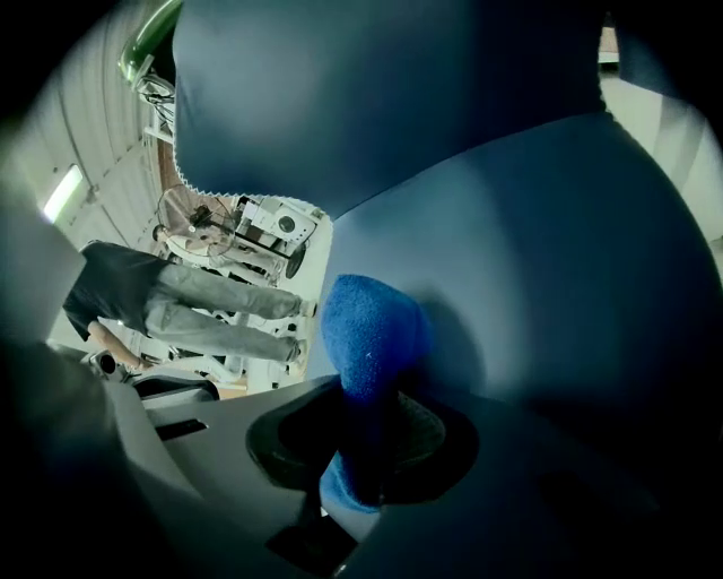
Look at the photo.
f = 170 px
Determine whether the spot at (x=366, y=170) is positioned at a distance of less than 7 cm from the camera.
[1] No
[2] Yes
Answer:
1
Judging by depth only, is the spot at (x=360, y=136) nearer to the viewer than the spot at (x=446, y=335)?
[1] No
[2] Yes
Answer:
1
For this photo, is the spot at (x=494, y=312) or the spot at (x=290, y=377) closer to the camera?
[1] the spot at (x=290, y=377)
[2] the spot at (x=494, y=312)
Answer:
2
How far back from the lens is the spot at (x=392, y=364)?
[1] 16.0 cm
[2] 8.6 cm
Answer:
2
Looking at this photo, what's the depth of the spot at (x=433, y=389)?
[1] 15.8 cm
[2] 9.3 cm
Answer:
2
